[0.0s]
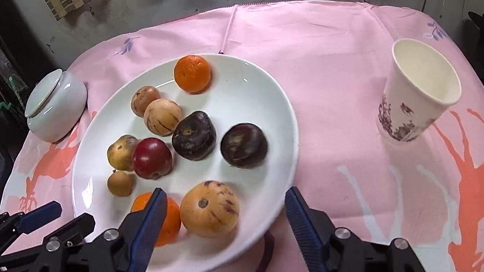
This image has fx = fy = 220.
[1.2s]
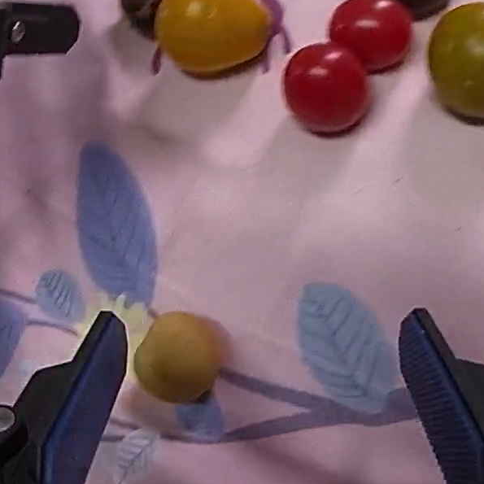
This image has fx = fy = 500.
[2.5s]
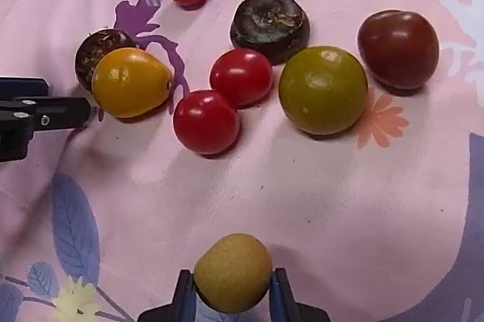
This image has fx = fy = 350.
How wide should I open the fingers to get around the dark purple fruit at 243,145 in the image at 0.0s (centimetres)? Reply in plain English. The estimated width of the dark purple fruit at 243,145 in the image at 0.0s is 4.1 cm.
